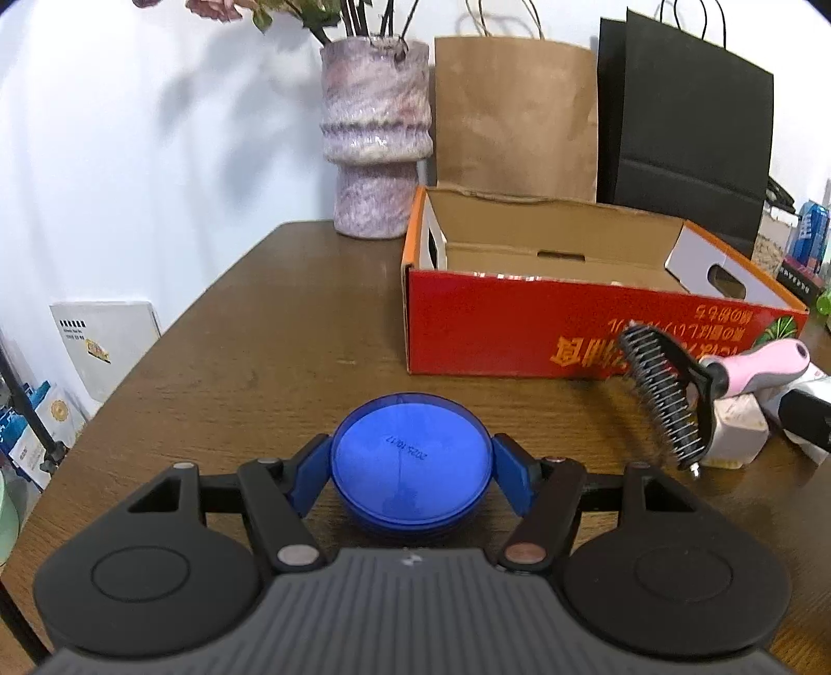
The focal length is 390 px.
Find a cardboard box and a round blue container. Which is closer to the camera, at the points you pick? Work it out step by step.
Cardboard box: pixel (512, 286), depth ≈ 19.5 cm
Round blue container: pixel (411, 458), depth ≈ 14.1 cm
Compare the depths: 14.1 < 19.5
Answer: round blue container
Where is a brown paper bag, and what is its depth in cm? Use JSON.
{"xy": [514, 102], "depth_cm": 38.2}
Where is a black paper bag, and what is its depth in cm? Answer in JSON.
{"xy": [685, 111], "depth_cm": 31.2}
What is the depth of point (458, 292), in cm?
19.9
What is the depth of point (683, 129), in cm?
32.5
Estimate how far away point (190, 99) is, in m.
0.441
